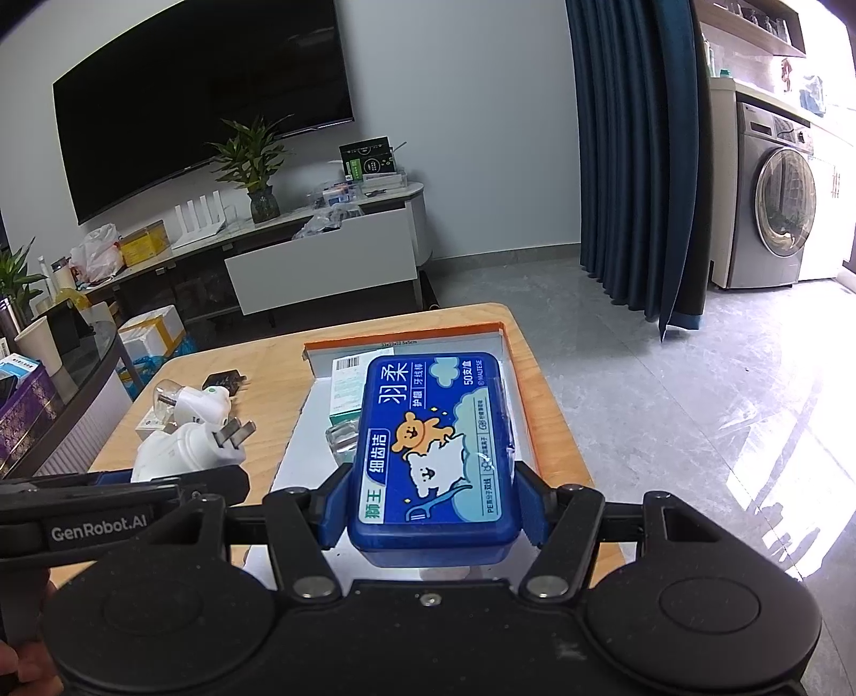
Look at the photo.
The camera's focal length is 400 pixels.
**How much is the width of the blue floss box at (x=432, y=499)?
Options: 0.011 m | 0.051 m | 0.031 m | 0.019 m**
0.051 m

